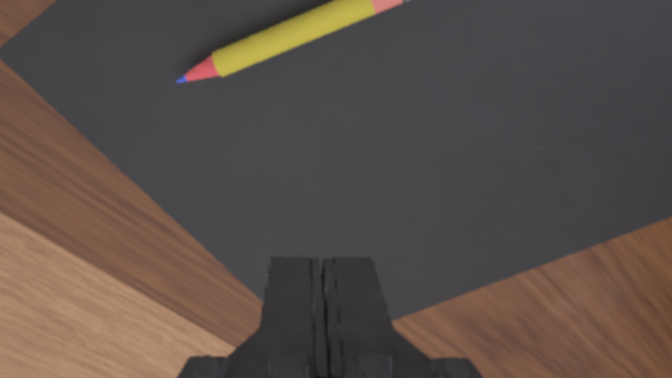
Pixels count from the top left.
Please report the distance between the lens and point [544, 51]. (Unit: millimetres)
Roughly 238 mm
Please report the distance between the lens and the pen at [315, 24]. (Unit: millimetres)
Roughly 212 mm
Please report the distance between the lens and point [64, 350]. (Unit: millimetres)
Roughly 1659 mm
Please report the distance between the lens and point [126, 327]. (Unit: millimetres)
Roughly 1601 mm
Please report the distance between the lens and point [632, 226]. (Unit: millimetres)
Roughly 305 mm
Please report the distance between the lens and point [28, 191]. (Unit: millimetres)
Roughly 264 mm
